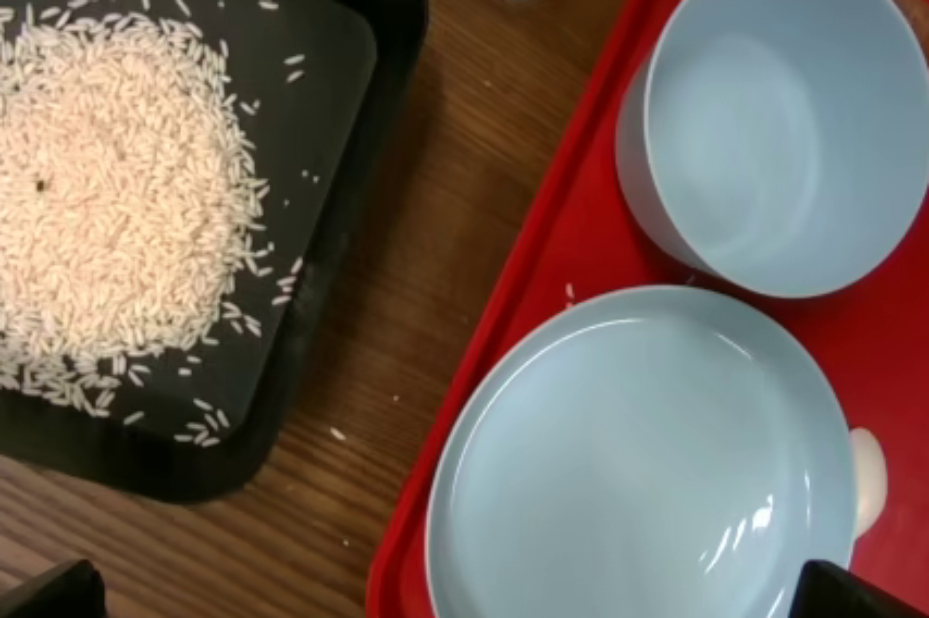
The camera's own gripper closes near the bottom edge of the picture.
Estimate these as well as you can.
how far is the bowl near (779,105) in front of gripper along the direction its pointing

Roughly 9.3 inches.

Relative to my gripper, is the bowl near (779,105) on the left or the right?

I'm going with right.

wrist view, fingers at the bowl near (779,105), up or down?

Camera frame says up.

